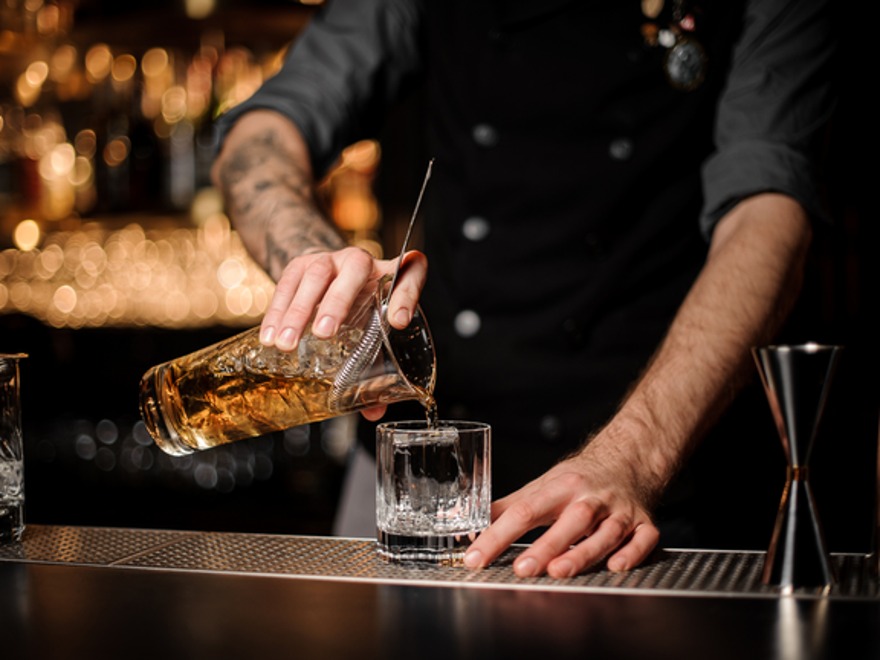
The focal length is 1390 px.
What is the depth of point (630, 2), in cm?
136.7
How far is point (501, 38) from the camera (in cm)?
138.2
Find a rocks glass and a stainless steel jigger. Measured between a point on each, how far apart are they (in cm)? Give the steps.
Rocks glass: at (431, 489), depth ~ 87.5 cm
Stainless steel jigger: at (796, 433), depth ~ 81.4 cm
Gap across the image ~ 21.8 cm
Depth gap = 87.5 - 81.4 = 6.1 cm
Distance = sqrt(gap across the image**2 + depth gap**2) = sqrt(21.8**2 + 6.1**2) = 22.6 cm
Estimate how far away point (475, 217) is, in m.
1.396
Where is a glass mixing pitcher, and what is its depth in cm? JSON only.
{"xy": [286, 379], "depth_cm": 87.3}
